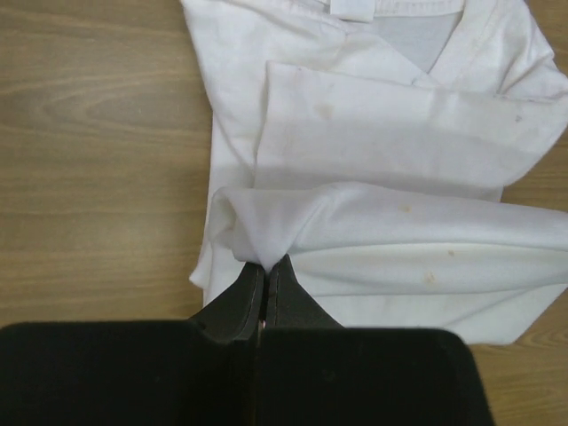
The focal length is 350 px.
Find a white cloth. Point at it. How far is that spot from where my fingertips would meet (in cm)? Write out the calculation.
Where the fingertips would meet: at (271, 261), depth: about 14.9 cm
White cloth: at (350, 108), depth: about 23.3 cm
Forward = object depth - fingertip depth = 23.3 - 14.9 = 8.4 cm
Right of the fingertips: about 4.9 cm
Down from the fingertips: about -9.2 cm
Straight-line distance = sqrt(forward^2 + right^2 + down^2) = sqrt(8.4^2 + 4.9^2 + (-9.2)^2) = 13.4 cm
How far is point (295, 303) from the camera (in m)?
0.090
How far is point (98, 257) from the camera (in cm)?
24.2
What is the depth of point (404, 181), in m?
0.250
